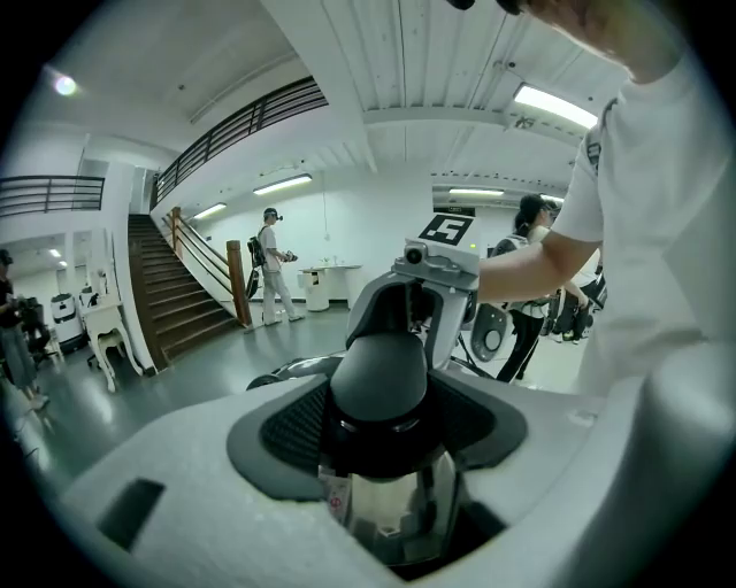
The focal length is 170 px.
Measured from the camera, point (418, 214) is 282.8cm away.
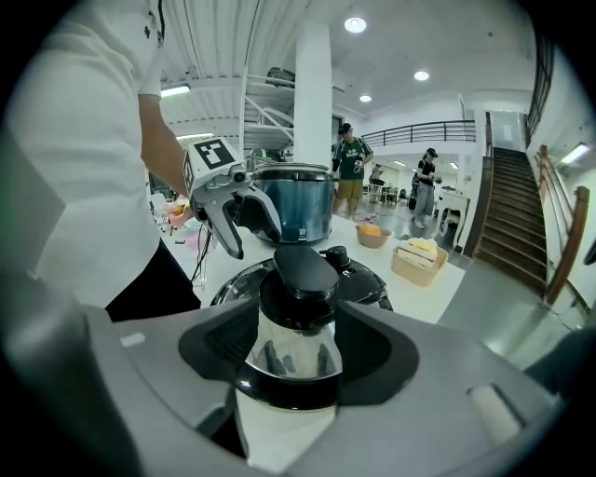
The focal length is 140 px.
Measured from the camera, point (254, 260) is 33.9cm away.
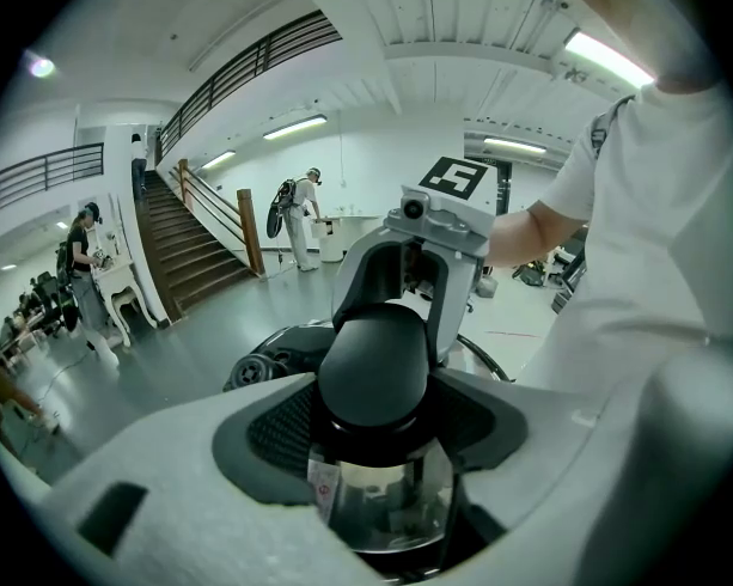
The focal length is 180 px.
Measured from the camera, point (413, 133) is 215.5cm away.
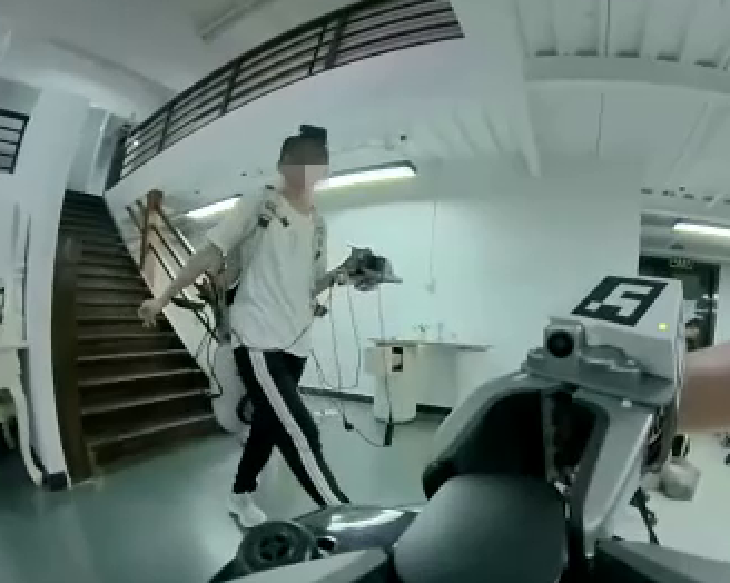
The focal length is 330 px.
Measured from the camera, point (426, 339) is 306.3cm away.
